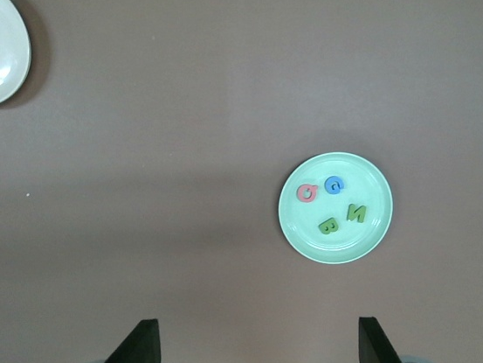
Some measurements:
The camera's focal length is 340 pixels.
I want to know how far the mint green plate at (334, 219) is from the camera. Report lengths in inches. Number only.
23.9
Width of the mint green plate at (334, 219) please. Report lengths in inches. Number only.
7.8
